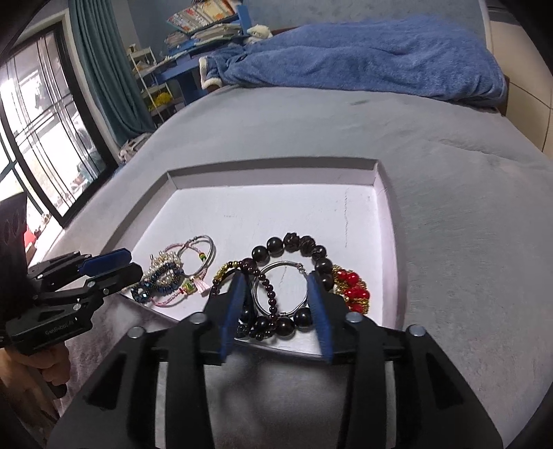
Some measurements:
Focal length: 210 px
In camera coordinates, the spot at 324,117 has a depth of 41cm.
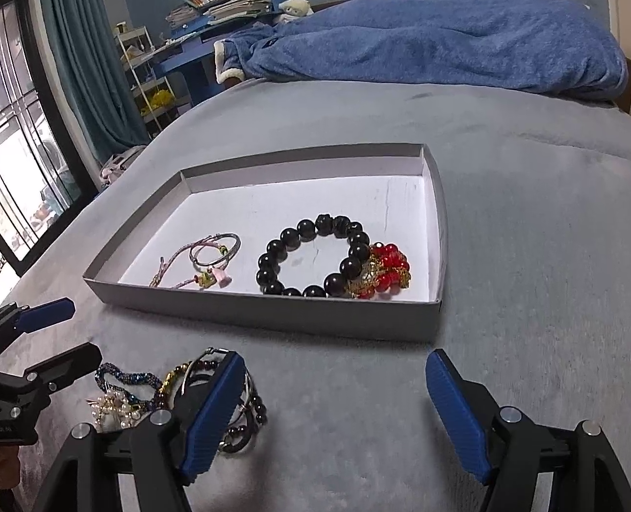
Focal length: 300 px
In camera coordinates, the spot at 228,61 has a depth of 90cm.
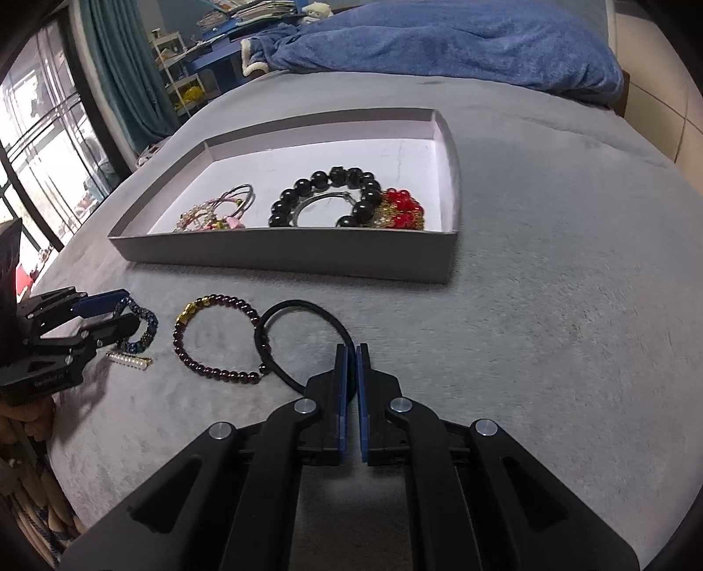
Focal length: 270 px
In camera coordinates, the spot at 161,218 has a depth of 24cm.
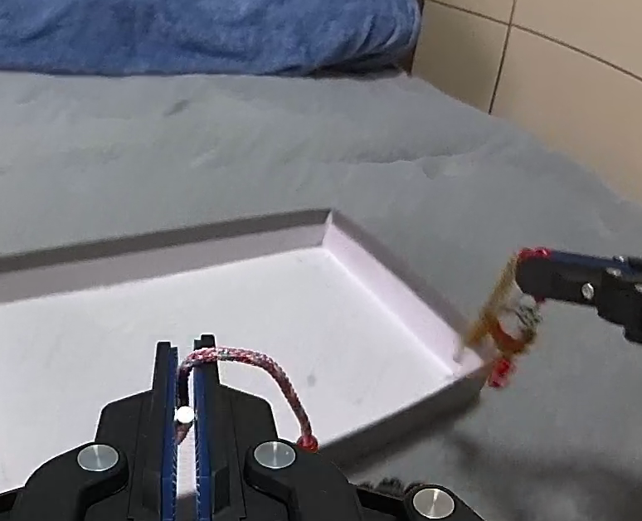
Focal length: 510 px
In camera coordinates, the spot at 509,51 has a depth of 149cm.
